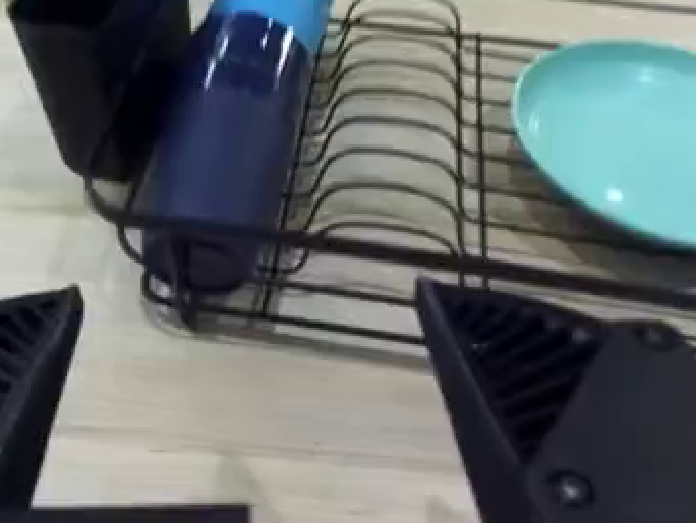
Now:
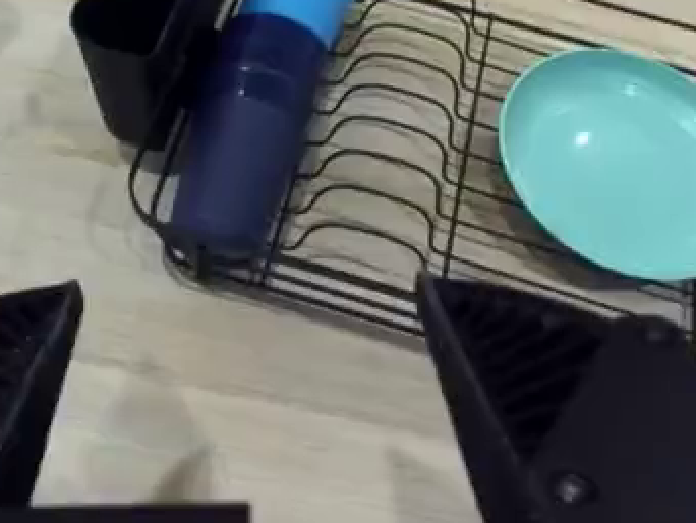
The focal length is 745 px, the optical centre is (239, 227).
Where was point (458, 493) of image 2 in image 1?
out of view
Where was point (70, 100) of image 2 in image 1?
[26, 158]
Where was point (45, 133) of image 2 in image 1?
out of view
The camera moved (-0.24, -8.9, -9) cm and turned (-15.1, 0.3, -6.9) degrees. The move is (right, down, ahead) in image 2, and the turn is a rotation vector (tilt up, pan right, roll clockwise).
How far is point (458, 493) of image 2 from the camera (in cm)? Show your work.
Same point in image 1: out of view, so can't triangulate
Depth by eye ~ 42.6 cm
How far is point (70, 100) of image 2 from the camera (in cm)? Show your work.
Same point in image 1: (26, 158)
Lens distortion: small
Without the rotation = (26, 158) rotated by (15.1, -0.3, 6.9) degrees = (30, -78)
Parallax in y = -78 - 100 = -178 px
Pixels from centre = -78 - 227 = -305 px
Depth = (focal length * move down - pixels from centre * move ahead) / parallax = (745 * (-8.9) - (-305) * (-9)) / (-178) = (-6630.5 - 2745) / (-178) = -9375.5 / (-178) = 52.7 cm
